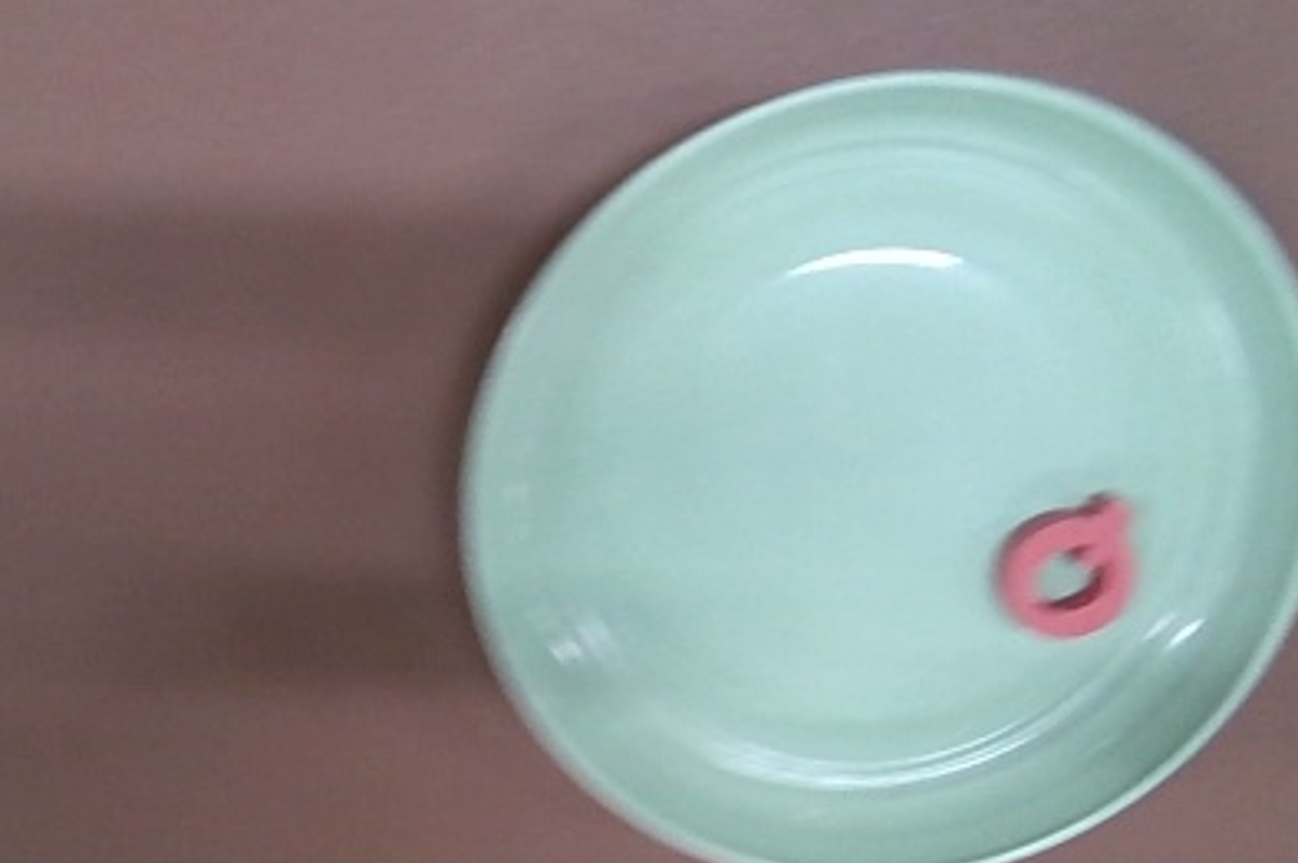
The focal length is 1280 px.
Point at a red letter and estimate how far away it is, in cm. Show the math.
Pixel: (1065, 564)
Endpoints: (1003, 596), (1131, 551)
Size in the image = √((1131 − 1003)² + (596 − 551)²) = 136 px
True size ≈ 3.3 cm
Distance = focal length × true size ÷ size in the image = 1280 × 3.3 ÷ 136 = 31.1 cm
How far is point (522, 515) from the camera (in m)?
0.313
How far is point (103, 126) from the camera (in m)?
0.302
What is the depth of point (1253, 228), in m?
0.274
